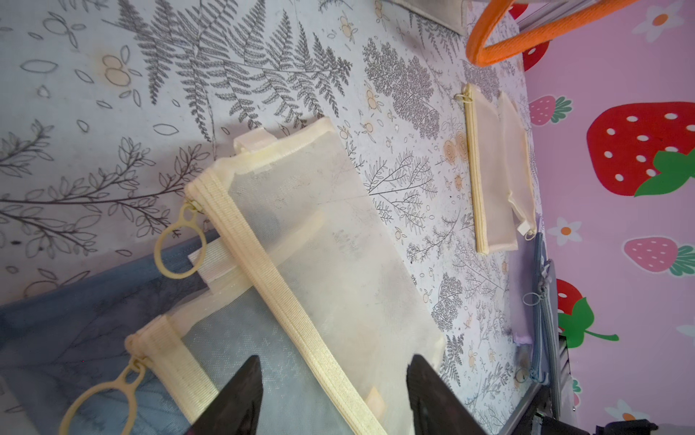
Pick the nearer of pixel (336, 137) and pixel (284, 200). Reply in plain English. When pixel (336, 137) and pixel (284, 200) are compared by distance to the camera, the closer is pixel (284, 200).
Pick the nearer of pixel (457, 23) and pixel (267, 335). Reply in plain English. When pixel (457, 23) and pixel (267, 335) are compared by distance to the camera, the closer is pixel (267, 335).
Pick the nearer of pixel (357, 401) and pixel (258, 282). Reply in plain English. When pixel (357, 401) and pixel (258, 282) are compared by distance to the camera, the closer is pixel (258, 282).
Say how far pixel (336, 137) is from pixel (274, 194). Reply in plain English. Taking depth into account, pixel (336, 137) and pixel (274, 194) are 7.2 cm apart.
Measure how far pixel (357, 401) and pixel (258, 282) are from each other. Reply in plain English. Measured in 3D, the distance from pixel (357, 401) to pixel (258, 282) is 10.3 cm.
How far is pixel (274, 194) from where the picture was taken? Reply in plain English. Relative to the camera, pixel (274, 194) sits at a depth of 15.9 cm.
